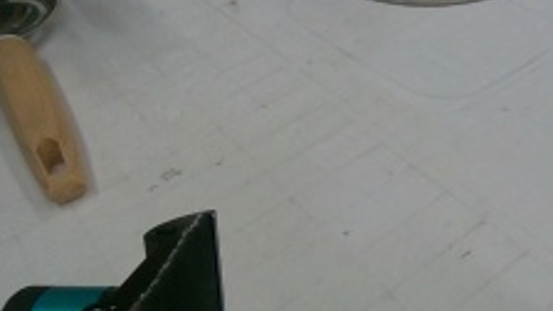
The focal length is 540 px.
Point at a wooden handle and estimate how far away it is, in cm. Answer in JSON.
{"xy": [40, 119], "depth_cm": 23.5}
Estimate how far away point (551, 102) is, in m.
0.242
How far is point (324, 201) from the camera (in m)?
0.214
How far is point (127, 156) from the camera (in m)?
0.239
